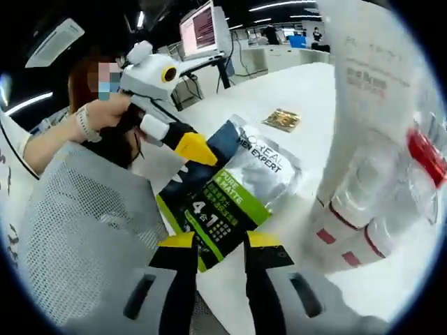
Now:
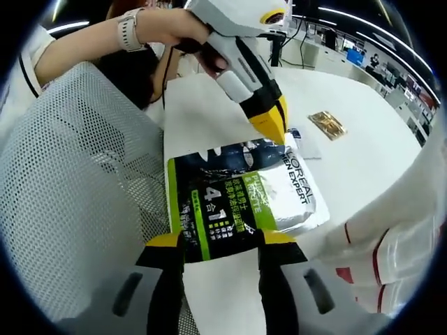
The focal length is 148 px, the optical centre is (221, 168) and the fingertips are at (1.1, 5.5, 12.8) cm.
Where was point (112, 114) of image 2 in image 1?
[103, 178]
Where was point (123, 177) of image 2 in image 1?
[132, 232]
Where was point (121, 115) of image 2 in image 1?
[111, 178]
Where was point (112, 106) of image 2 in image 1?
[101, 172]
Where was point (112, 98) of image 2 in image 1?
[99, 166]
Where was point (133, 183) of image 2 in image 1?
[142, 236]
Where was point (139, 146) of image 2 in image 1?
[135, 200]
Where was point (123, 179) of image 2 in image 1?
[133, 234]
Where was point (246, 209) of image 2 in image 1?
[230, 204]
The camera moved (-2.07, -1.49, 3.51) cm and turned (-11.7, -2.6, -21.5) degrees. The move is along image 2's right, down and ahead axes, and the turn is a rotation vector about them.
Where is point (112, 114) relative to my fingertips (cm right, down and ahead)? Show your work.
In image 1: (103, 178)
Lens distortion: too large to triangulate
Depth ≈ 13.5 cm
Right of the camera ≈ -13.2 cm
Down from the camera ≈ -6.6 cm
Offset = (right, down, depth) - fingertips = (-13.2, -6.6, 13.5) - (1.1, 5.5, 12.8) = (-14.3, -12.1, 0.7) cm
Is that point where the fingertips would close? no
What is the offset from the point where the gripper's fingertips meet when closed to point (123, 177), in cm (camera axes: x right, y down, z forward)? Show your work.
In image 1: (132, 232)
Lens distortion: too large to triangulate
Depth ≈ 13.8 cm
Right of the camera ≈ -10.9 cm
Down from the camera ≈ 1.1 cm
Offset = (right, down, depth) - fingertips = (-10.9, 1.1, 13.8) - (1.1, 5.5, 12.8) = (-12.0, -4.4, 1.0) cm
Is that point where the fingertips would close? no
